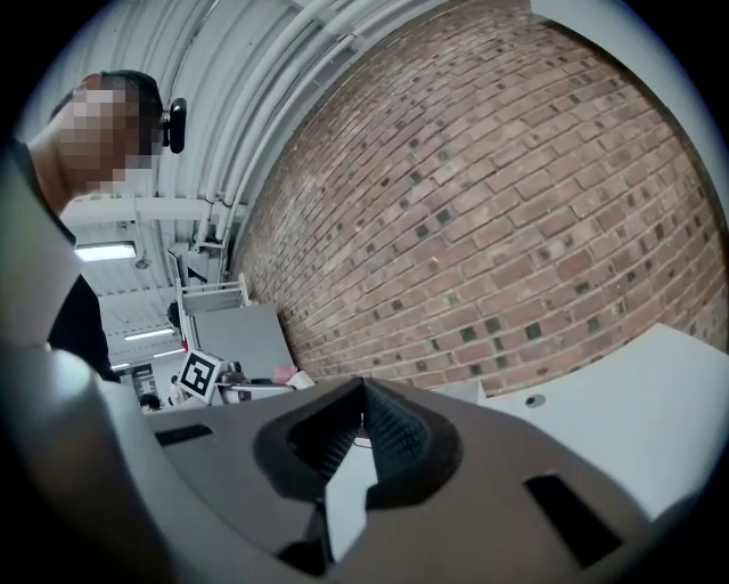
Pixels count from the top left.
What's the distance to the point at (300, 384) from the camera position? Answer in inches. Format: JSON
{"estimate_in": 10}
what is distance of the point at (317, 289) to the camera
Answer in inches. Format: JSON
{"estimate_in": 34}
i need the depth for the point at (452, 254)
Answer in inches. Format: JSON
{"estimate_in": 19}
